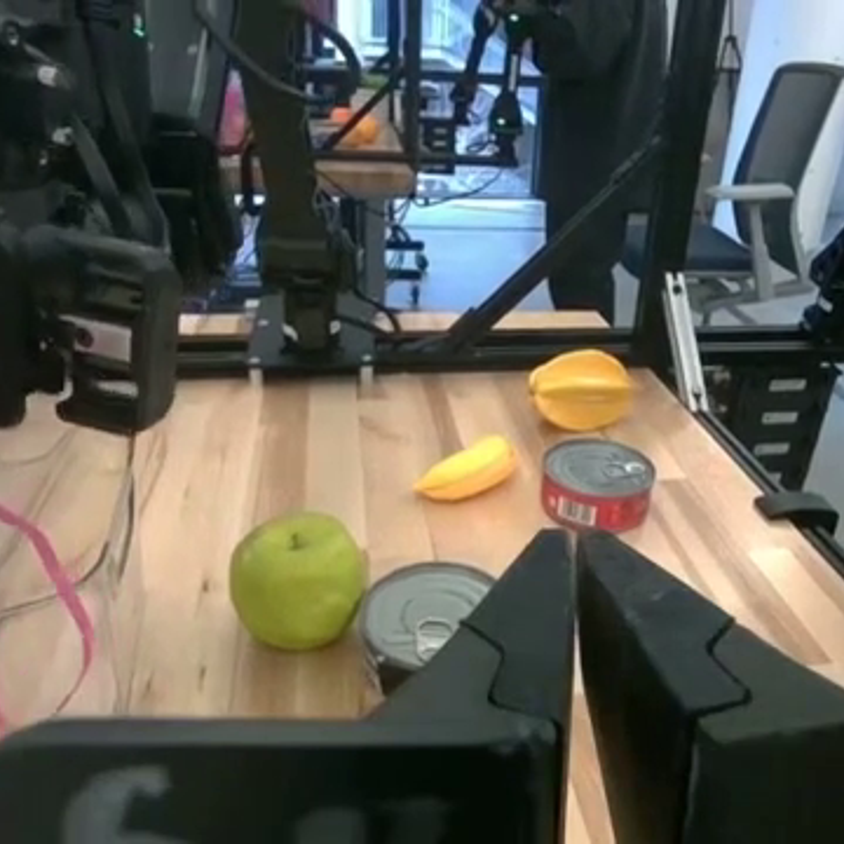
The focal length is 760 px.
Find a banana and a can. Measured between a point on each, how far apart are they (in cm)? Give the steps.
Banana: pixel (477, 467), depth ≈ 57.6 cm
Can: pixel (596, 470), depth ≈ 56.7 cm
Offset in the image plane ≈ 8.9 cm
Depth offset = 57.6 − 56.7 = 0.9 cm
Total distance = √(offset in the image plane² + depth offset²) = √(8.9² + 0.9²) = 8.9 cm
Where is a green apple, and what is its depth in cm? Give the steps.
Position in the image: (301, 577)
Edges: (230, 581), (366, 581)
Apparent size = 366 − 230 = 136 px
Physical size ≈ 7.2 cm
Depth = focal length × physical size / apparent size = 760 × 7.2 / 136 = 40.2 cm
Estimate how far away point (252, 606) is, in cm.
40.7
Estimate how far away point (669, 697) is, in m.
0.065
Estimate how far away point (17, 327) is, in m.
0.213
